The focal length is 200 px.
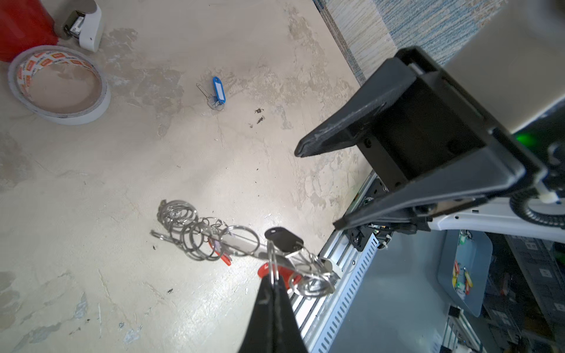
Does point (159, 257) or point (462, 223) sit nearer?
point (159, 257)

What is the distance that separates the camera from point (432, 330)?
586 millimetres

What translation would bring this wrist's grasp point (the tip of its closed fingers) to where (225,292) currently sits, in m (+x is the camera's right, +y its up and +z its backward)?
(-0.076, -0.142, -0.238)

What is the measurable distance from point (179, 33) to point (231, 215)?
32.6 cm

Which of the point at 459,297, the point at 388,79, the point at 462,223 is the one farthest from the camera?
the point at 459,297

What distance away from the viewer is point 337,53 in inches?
22.86

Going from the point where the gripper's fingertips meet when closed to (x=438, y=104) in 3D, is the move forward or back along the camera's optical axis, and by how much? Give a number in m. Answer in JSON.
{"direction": "forward", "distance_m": 0.020}

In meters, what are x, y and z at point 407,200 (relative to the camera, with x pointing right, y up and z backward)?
(0.067, -0.014, -0.097)

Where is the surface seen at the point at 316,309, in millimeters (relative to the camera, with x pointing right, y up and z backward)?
(95, -272, -413)

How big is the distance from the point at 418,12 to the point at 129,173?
0.700 metres

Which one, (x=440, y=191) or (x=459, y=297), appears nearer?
(x=440, y=191)

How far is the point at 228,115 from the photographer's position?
0.384 m

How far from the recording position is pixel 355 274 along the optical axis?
475 mm

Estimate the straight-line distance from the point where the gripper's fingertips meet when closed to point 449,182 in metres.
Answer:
0.099

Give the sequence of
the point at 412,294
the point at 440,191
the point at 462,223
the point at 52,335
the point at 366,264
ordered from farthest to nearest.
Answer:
the point at 412,294 → the point at 366,264 → the point at 462,223 → the point at 52,335 → the point at 440,191

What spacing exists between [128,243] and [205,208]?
11.4 cm

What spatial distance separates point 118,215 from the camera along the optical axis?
281mm

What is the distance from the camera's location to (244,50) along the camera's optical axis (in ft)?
1.395

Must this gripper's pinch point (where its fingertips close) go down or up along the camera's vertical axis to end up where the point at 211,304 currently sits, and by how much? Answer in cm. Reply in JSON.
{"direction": "down", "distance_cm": 15.3}

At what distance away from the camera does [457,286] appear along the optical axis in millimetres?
660

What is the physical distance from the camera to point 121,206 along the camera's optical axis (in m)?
0.284

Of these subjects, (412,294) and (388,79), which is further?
(412,294)

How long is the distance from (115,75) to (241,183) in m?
0.254

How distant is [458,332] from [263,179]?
0.826 meters

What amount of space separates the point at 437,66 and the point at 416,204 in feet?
0.293

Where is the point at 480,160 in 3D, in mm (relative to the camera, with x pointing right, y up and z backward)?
(104, 5, -98)

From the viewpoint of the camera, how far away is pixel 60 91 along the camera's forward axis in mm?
270
